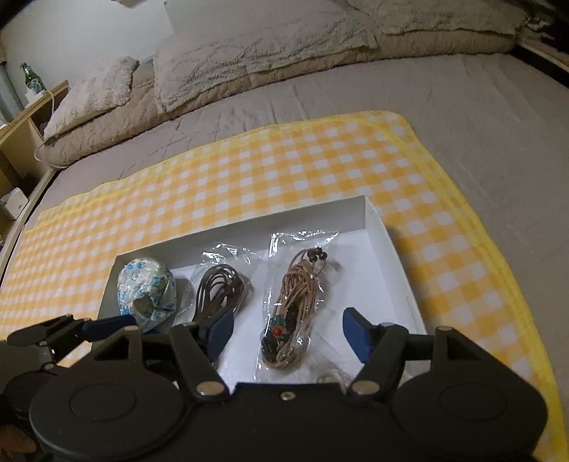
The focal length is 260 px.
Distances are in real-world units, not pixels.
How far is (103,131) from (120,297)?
2.374 ft

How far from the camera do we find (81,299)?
1.090ft

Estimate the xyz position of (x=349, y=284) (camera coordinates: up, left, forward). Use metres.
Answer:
(-0.037, -0.058, 0.260)

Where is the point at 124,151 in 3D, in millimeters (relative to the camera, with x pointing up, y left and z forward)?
(279, 486, 626)

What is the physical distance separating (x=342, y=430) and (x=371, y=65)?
853 millimetres

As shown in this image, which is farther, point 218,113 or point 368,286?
point 218,113

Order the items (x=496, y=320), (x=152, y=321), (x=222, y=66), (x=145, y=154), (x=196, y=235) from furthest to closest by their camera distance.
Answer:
(x=222, y=66) → (x=145, y=154) → (x=196, y=235) → (x=152, y=321) → (x=496, y=320)

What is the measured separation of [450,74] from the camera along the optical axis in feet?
1.745

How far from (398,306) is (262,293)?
13.6 centimetres

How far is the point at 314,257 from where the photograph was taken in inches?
10.23

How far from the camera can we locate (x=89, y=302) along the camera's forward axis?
1.068 feet

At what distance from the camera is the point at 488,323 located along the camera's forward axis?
198 millimetres

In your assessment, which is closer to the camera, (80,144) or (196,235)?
(196,235)

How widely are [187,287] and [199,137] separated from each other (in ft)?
1.289

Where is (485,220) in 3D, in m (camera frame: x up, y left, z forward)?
(0.034, -0.246, 0.269)

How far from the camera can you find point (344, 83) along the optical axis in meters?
0.567

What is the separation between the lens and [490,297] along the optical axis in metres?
0.212

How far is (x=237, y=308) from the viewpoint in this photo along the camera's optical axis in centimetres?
26.4

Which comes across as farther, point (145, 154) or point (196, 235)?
point (145, 154)

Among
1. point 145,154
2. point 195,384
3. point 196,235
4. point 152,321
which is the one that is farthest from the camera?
point 145,154

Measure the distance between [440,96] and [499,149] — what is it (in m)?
0.218

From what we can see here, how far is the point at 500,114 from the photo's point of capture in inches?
15.25

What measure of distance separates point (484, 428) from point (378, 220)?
221 millimetres
